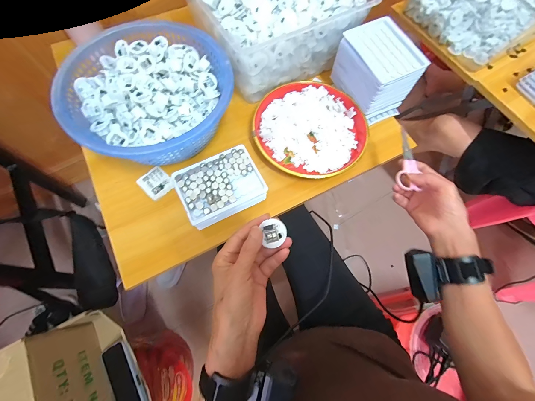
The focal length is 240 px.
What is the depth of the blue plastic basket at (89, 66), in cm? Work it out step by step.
Edge pixels: (50, 89), (233, 89)
Real size ≈ 33.0 cm
Apparent size = 233 - 50 = 183 px
Distance from the camera = focal length × real size / apparent size = 240 × 33.0 / 183 = 43.3 cm
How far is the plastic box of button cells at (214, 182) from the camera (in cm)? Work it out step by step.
Edge pixels: (182, 203), (257, 169)
Real size ≈ 14.1 cm
Apparent size = √((257 - 182)² + (203 - 169)²) = 82 px
Distance from the camera = focal length × real size / apparent size = 240 × 14.1 / 82 = 41.3 cm
